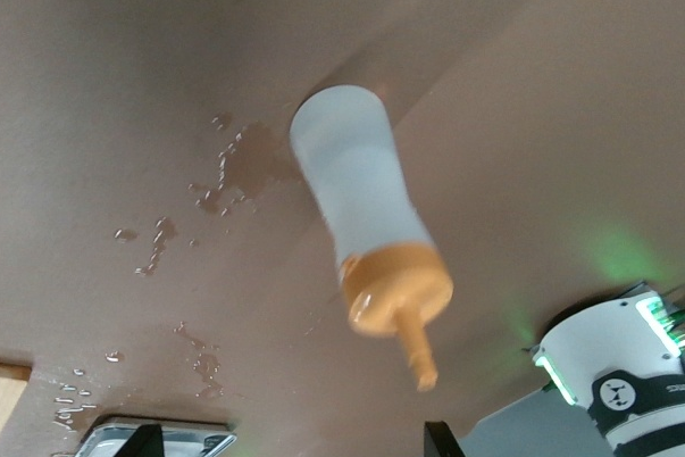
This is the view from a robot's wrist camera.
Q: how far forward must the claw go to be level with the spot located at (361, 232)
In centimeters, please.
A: 6.4
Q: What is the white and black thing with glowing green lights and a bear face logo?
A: It looks like part of a robot, perhaps another robot arm or its gripper.
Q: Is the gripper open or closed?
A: It looks open.
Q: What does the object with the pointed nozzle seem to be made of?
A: It seems to be made of plastic.
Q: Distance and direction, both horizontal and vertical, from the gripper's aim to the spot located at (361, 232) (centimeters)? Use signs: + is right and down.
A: [+3.0, -7.0]
